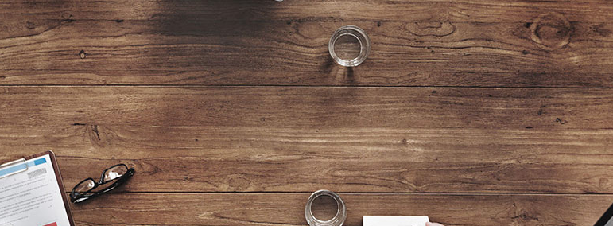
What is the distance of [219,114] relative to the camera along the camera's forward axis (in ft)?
5.88

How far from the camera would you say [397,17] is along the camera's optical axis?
1794 millimetres

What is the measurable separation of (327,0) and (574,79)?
28.9 inches

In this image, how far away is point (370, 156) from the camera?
179 centimetres

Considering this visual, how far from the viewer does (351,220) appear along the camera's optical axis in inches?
70.1

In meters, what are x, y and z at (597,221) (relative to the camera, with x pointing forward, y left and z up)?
(1.74, -0.81, -0.30)

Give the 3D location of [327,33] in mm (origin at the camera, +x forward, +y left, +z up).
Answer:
(1795, -61, 225)

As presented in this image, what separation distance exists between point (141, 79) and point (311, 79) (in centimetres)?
48

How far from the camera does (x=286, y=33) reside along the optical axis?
1798 mm

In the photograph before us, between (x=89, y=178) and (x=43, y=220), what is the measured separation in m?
0.17

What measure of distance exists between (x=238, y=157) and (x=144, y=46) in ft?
1.35

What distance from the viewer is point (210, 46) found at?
180cm

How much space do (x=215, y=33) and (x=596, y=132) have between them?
43.9 inches

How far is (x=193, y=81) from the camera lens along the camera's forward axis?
180 centimetres

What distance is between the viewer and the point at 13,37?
1803mm

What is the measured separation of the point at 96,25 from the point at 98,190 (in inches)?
18.4

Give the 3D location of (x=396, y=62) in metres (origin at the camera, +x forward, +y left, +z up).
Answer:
(1.79, -0.25, 0.14)

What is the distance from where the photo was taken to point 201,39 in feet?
5.92
